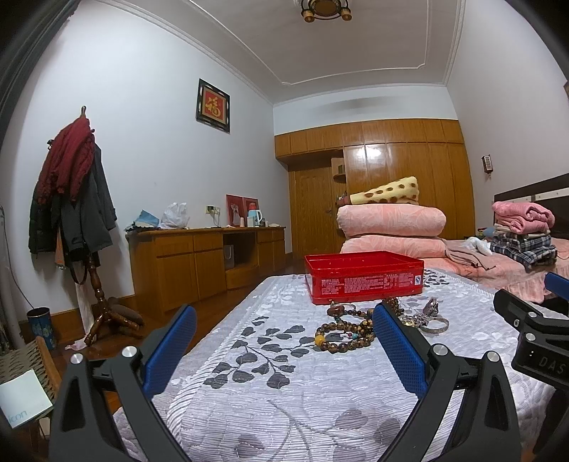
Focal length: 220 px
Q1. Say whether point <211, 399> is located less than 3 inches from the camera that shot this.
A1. no

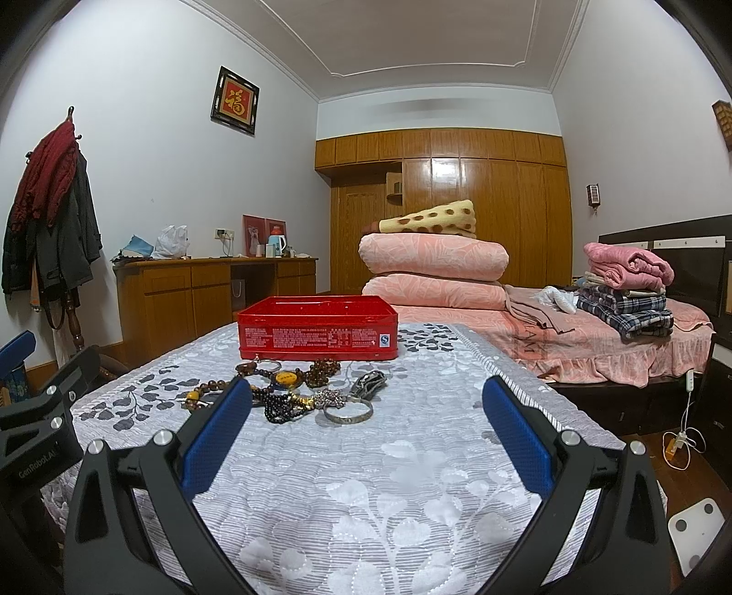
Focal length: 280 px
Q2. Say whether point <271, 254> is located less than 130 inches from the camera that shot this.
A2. yes

